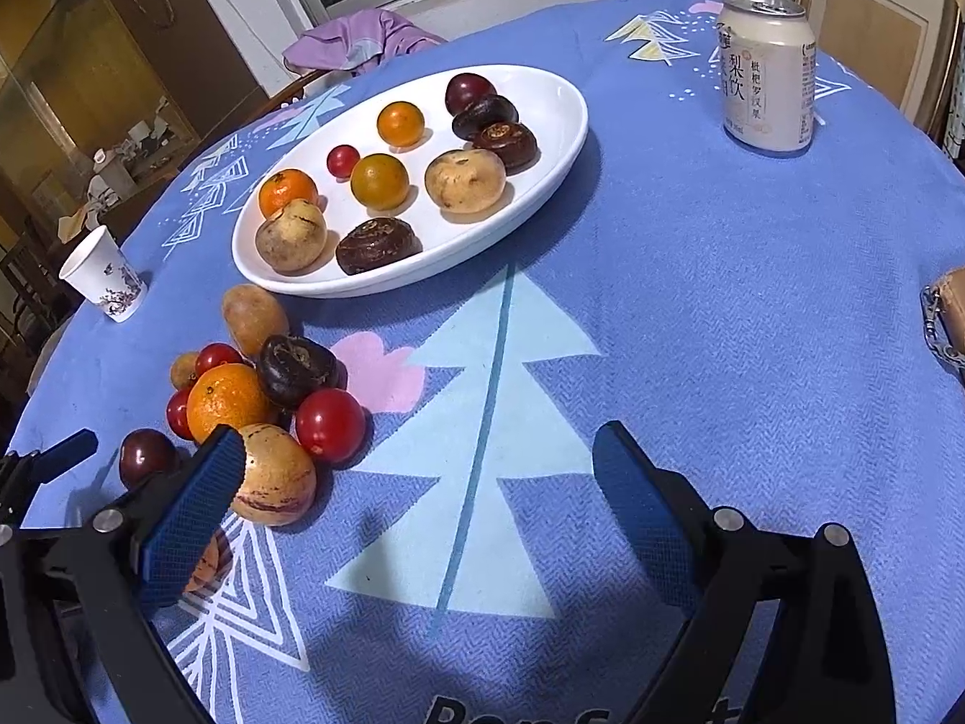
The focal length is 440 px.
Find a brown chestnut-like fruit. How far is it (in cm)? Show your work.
Location: (383, 240)
Edges: (336, 256), (412, 230)
Apparent size = sqrt((412 - 336)**2 + (256 - 230)**2) = 80 px
Physical size ~ 4.3 cm
Depth = focal length * physical size / apparent size = 440 * 4.3 / 80 = 23.6 cm
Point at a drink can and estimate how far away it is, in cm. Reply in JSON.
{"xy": [768, 80], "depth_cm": 16.4}
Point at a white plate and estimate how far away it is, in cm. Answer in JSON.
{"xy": [547, 103], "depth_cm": 28.0}
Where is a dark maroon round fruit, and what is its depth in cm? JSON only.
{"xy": [468, 87], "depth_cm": 30.6}
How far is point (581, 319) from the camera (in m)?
0.186
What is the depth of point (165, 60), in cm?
97.9
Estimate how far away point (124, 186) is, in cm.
116.5
